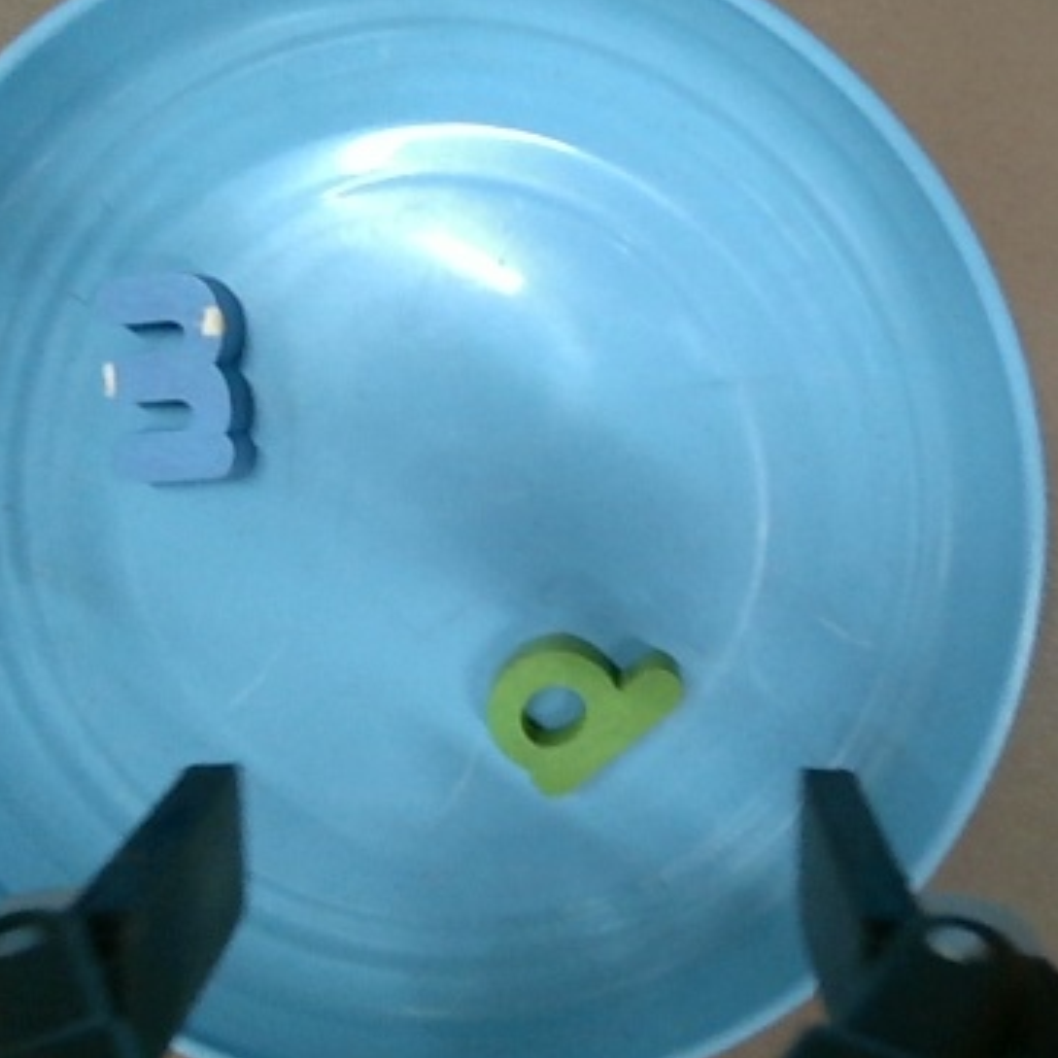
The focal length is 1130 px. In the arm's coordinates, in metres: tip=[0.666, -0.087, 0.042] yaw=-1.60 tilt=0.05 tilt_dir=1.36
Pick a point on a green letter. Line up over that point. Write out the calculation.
Green letter: pixel (581, 715)
Going straight down, the gripper lands at: (540, 760)
Gap right in the image ≈ 0.007 m
Gap up in the image ≈ 0.006 m
Image right, in the arm's axes = (cos(yaw), sin(yaw)) = (cos(-1.60), sin(-1.60)) = (-0.029, -1.000)
Image up, in the arm's axes = (-sin(yaw), cos(yaw)) = (1.000, -0.029)
Move = gap right × image right + gap up × image up = 0.007 × (-0.029, -1.000) + 0.006 × (1.000, -0.029) = (0.006, -0.007) m
Target = tip + move = (0.666, -0.087) + (0.006, -0.007) = (0.672, -0.094) m
Distance to move = √(0.006² + (-0.007)²) = 0.009 m
Lined up before the move (within 0.02 m)? 0.009 < 0.02, so yes
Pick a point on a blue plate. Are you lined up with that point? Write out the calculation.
Blue plate: pixel (438, 88)
Going straight down, the gripper lands at: (540, 760)
Gap right in the image ≈ -0.015 m
Gap up in the image ≈ 0.116 m
Image right, in the arm's axes = (cos(yaw), sin(yaw)) = (cos(-1.60), sin(-1.60)) = (-0.029, -1.000)
Image up, in the arm's axes = (-sin(yaw), cos(yaw)) = (1.000, -0.029)
Move = gap right × image right + gap up × image up = -0.015 × (-0.029, -1.000) + 0.116 × (1.000, -0.029) = (0.116, 0.012) m
Target = tip + move = (0.666, -0.087) + (0.116, 0.012) = (0.782, -0.075) m
Distance to move = √(0.116² + 0.012²) = 0.117 m
Lined up (within 0.02 m)? 0.117 ≥ 0.02, so no
